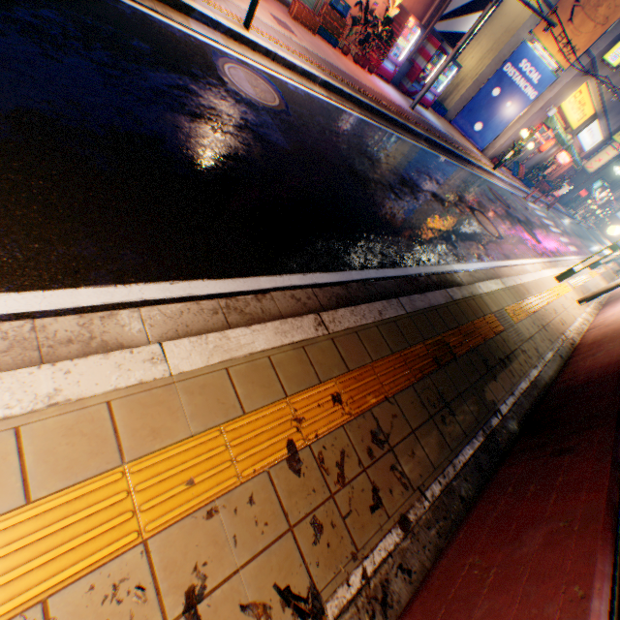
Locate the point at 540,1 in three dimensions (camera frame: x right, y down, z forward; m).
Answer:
(10.66, -14.29, 14.36)

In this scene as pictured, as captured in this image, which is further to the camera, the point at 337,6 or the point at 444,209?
the point at 337,6

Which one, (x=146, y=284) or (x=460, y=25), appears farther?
(x=460, y=25)

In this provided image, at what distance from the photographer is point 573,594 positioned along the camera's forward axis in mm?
1338

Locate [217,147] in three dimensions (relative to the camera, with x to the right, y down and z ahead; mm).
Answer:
(-1140, -1999, 3818)

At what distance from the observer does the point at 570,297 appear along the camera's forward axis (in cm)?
969

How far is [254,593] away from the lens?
149cm

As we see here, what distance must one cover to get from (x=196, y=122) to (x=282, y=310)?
9.15ft

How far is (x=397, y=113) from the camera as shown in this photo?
10.7 m

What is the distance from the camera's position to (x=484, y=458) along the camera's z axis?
9.77 feet

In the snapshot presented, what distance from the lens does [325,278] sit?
3.57 m

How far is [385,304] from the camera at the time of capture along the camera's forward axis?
355 centimetres

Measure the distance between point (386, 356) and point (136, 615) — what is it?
8.00 feet

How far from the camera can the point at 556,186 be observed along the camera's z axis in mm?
28797

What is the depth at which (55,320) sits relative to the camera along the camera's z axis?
72.5 inches

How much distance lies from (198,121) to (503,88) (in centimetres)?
1955

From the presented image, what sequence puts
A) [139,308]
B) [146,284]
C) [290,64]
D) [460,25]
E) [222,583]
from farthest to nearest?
[460,25] > [290,64] > [146,284] > [139,308] > [222,583]

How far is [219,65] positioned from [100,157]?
3.74 meters

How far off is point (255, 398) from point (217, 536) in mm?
746

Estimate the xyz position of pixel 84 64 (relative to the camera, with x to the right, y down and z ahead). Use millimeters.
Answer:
(-2395, -2612, 3297)

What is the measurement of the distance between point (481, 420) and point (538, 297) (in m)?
5.75

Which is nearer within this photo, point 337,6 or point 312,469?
point 312,469

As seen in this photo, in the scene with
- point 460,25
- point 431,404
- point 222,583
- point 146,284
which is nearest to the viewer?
point 222,583
